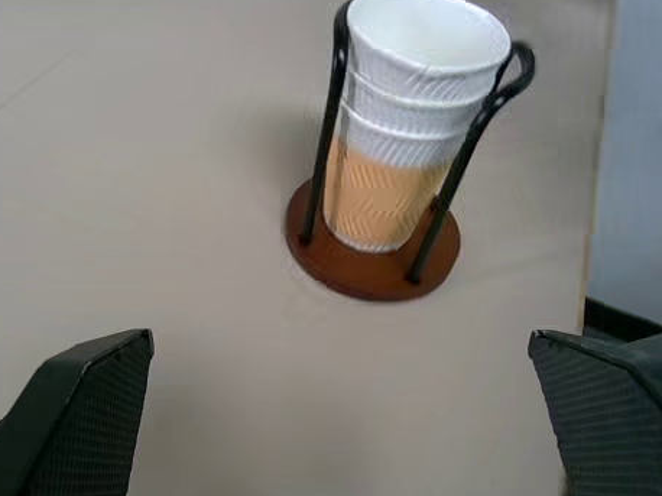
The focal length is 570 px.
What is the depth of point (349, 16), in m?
0.240
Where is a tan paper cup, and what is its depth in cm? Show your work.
Position in the image: (385, 174)
Edges: (327, 171), (434, 195)
Size in pixels = sqrt((434 - 327)^2 + (195 - 171)^2) = 110 px
True size: about 5.6 cm
Depth = focal length * true size / size in pixels = 570 * 5.6 / 110 = 29.0 cm
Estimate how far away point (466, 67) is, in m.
0.226
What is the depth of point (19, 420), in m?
0.068
